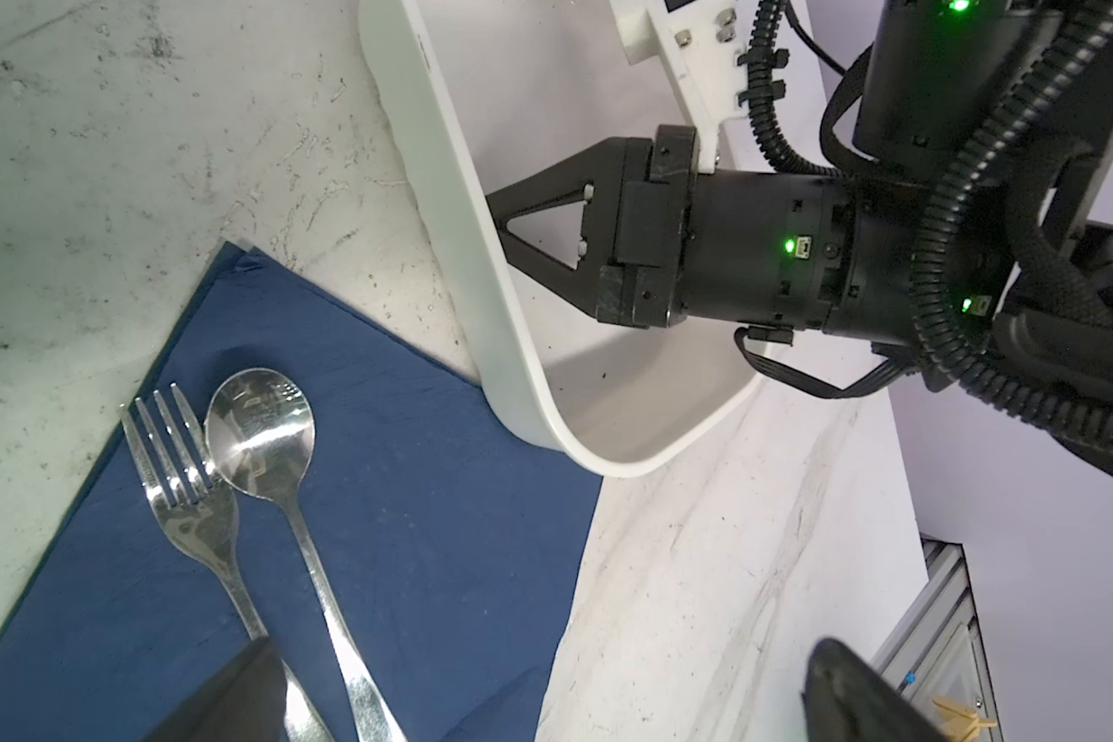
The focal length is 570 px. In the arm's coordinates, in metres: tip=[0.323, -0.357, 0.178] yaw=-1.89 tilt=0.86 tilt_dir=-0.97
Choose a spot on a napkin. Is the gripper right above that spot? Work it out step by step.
Napkin: at (441, 516)
Going straight down, the gripper lands at: (312, 557)
Gap right in the image ≈ 0.053 m
Gap up in the image ≈ 0.011 m
Image right, in the arm's axes = (cos(yaw), sin(yaw)) = (cos(-1.89), sin(-1.89)) = (-0.314, -0.949)
Image up, in the arm's axes = (-sin(yaw), cos(yaw)) = (0.949, -0.314)
Move = gap right * image right + gap up * image up = 0.053 * (-0.314, -0.949) + 0.011 * (0.949, -0.314) = (-0.006, -0.054) m
Goal = tip + move = (0.323, -0.357) + (-0.006, -0.054) = (0.317, -0.411) m
Distance to move = sqrt((-0.006)^2 + (-0.054)^2) = 0.054 m
Lined up (within 0.02 m)? 0.054 >= 0.02, so no
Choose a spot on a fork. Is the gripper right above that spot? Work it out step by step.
Fork: at (191, 497)
Going straight down, the gripper lands at: (312, 557)
Gap right in the image ≈ -0.041 m
Gap up in the image ≈ 0.022 m
Image right, in the arm's axes = (cos(yaw), sin(yaw)) = (cos(-1.89), sin(-1.89)) = (-0.314, -0.949)
Image up, in the arm's axes = (-sin(yaw), cos(yaw)) = (0.949, -0.314)
Move = gap right * image right + gap up * image up = -0.041 * (-0.314, -0.949) + 0.022 * (0.949, -0.314) = (0.034, 0.032) m
Goal = tip + move = (0.323, -0.357) + (0.034, 0.032) = (0.357, -0.325) m
Distance to move = sqrt(0.034^2 + 0.032^2) = 0.047 m
Lined up (within 0.02 m)? 0.047 >= 0.02, so no
